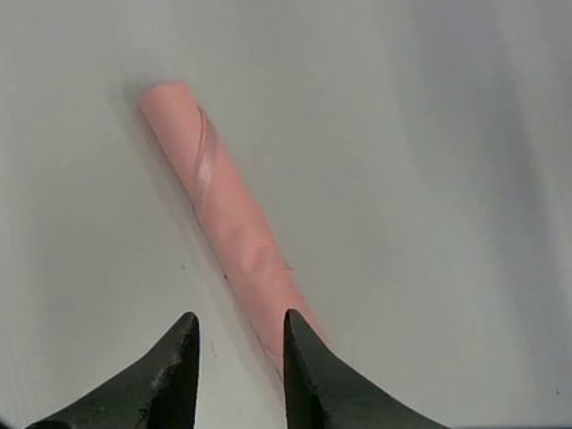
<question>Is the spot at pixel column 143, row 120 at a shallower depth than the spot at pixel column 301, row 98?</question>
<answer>yes</answer>
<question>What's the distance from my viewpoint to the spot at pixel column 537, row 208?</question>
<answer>approx. 53.0 cm</answer>
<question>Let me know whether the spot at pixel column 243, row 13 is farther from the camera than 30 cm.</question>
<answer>yes</answer>
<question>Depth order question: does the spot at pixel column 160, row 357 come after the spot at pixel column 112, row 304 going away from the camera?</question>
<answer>no</answer>
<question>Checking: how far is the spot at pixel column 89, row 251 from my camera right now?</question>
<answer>approx. 31.5 cm</answer>
